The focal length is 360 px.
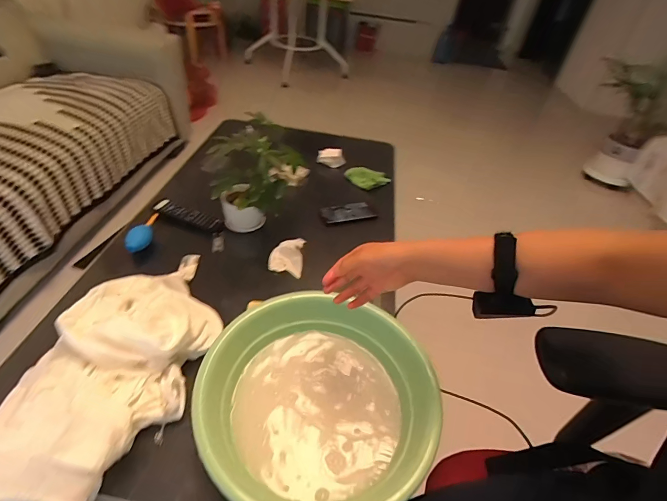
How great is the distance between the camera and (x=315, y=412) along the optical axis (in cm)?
57.3

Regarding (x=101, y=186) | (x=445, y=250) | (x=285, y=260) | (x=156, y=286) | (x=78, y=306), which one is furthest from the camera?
(x=101, y=186)

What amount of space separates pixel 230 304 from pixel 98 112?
1181 mm

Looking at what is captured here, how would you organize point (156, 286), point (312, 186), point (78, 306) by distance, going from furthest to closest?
point (312, 186), point (156, 286), point (78, 306)

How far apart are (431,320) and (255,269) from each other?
412mm

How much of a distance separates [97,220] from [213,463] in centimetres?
124.5

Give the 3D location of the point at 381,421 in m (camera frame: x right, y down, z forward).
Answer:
(0.076, 0.270, 0.575)

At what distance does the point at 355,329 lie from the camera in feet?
2.20

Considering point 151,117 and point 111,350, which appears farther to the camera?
point 151,117

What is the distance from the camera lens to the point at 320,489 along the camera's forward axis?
49.1cm

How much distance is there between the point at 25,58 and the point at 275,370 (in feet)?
5.84

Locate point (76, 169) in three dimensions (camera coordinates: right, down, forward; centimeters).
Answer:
(-90.3, -28.4, 128.3)

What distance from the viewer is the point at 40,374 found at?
0.58 m

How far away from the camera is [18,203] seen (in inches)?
42.60

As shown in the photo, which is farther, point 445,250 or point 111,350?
point 111,350

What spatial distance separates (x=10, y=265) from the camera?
1078 mm

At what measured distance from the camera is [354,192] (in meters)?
1.20

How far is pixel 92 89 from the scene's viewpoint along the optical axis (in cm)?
154.3

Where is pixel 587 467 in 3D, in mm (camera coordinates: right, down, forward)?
(314, 268, 451)

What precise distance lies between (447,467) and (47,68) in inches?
79.08

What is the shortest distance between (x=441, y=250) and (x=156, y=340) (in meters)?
0.46

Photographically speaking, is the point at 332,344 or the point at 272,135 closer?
the point at 332,344

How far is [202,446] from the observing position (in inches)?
18.29
